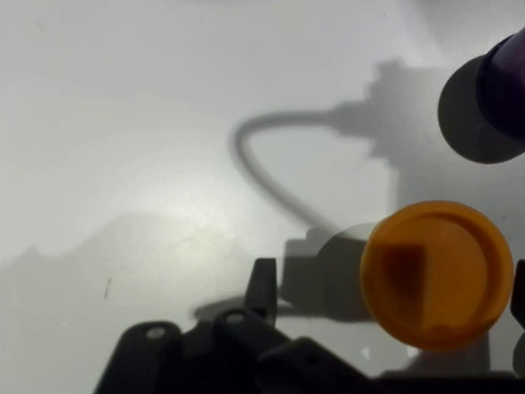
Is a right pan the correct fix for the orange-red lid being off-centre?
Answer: Yes
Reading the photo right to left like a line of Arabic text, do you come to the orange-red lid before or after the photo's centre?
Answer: Before
